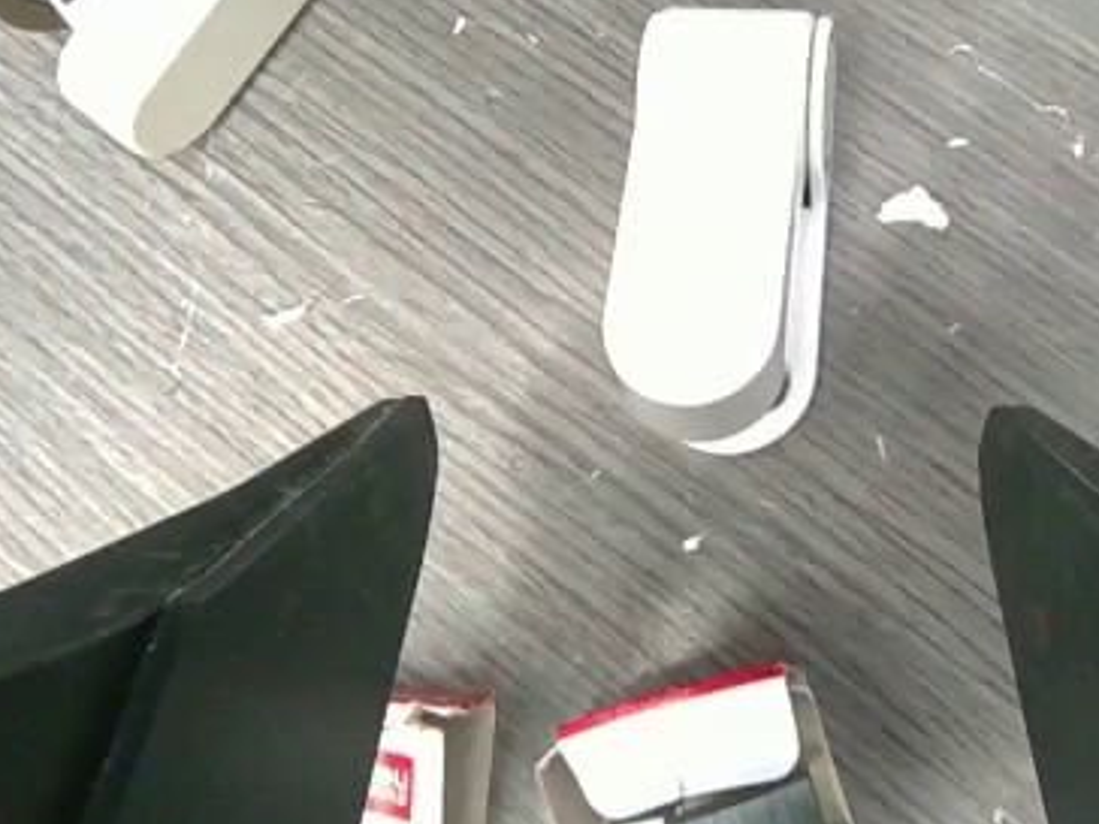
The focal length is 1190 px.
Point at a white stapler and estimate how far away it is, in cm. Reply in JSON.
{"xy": [714, 306], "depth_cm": 14.6}
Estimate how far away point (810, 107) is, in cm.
16.5
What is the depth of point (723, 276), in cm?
14.8
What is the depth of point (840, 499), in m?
0.18
